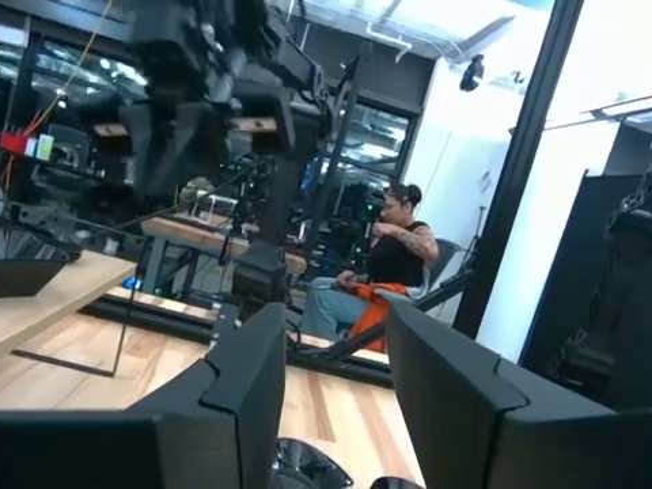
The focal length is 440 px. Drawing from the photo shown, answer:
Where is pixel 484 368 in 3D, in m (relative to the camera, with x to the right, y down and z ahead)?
(0.025, 0.020, 0.072)

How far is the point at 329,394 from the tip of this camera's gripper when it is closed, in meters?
0.603

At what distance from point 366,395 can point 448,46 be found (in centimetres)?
395.9

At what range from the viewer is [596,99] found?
133.92 inches

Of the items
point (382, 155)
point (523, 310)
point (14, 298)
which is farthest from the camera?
point (382, 155)

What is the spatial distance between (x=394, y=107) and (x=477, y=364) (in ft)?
14.081

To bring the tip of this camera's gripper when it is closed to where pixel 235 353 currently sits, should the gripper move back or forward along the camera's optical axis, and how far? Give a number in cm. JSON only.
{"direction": "back", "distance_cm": 3.5}

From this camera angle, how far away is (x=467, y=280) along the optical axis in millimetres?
754

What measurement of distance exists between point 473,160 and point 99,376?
4.131 m

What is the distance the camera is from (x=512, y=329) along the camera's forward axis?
3669mm

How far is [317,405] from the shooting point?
62.5 cm

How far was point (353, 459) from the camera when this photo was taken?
51.3cm

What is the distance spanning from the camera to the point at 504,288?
377.2 centimetres

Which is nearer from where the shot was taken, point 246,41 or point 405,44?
point 246,41

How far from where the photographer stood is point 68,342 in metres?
0.581

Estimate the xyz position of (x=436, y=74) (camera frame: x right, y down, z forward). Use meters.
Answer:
(1.012, -1.567, 4.122)

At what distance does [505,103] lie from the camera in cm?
414.5

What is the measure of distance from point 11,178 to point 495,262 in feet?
14.196

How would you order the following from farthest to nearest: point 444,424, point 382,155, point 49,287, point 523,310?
point 382,155, point 523,310, point 49,287, point 444,424

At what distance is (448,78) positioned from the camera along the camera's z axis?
4.128 meters

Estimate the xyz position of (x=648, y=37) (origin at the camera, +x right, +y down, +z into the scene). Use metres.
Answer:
(2.057, -1.324, 2.934)

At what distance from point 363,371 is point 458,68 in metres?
3.992

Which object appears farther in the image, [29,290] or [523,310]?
[523,310]

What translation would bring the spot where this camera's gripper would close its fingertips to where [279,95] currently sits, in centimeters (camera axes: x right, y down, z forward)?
(-4.2, -14.2, 25.0)

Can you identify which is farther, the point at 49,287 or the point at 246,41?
the point at 246,41

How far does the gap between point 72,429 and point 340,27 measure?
4.351m

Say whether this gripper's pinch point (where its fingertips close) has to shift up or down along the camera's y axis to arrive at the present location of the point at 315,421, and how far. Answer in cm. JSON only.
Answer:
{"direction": "down", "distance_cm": 21.3}
